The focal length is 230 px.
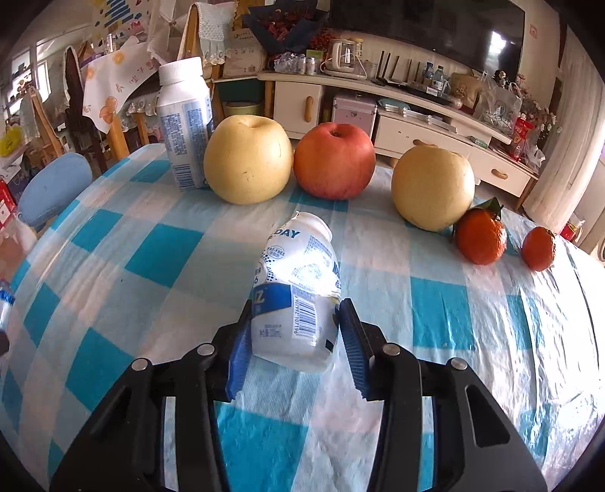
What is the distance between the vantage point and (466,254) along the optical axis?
170 mm

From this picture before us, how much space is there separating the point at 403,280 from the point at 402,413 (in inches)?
4.83

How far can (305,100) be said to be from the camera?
100.2 cm

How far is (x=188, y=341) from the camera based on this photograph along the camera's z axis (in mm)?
119

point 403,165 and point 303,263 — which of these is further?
point 403,165

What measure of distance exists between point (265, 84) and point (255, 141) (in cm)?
115.5

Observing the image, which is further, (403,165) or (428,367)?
(403,165)

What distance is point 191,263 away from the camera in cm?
15.8

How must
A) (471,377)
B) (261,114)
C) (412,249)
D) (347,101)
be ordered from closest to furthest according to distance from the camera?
(471,377) < (412,249) < (347,101) < (261,114)

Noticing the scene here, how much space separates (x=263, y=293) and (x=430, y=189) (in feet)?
0.49

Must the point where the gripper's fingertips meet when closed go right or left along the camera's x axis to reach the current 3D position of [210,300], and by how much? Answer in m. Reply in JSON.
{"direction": "left", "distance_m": 0.058}

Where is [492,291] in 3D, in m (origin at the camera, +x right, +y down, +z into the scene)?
(0.171, 0.039, 0.149)

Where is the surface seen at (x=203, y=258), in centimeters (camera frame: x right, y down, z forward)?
(-7.0, 0.9, 16.1)

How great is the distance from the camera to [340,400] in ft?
0.34

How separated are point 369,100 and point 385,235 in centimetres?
110.0

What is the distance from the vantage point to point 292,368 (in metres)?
0.11

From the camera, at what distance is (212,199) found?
208 millimetres

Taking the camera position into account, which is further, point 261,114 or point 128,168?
point 261,114

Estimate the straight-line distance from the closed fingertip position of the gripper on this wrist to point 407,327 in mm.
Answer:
71

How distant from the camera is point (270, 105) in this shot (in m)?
1.08

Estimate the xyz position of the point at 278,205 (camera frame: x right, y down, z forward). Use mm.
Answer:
(-19, -37, 204)

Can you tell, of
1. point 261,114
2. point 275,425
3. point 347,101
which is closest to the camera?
point 275,425

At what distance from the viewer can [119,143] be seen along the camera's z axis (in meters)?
0.88

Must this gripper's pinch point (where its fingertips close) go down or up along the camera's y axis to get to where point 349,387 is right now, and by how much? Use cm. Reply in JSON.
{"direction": "down", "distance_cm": 4.0}

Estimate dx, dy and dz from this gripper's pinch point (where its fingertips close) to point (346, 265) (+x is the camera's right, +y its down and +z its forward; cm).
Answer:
(3.3, -2.3, 3.5)

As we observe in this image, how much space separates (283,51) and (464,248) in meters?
1.26

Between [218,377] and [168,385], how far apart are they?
0.02 metres
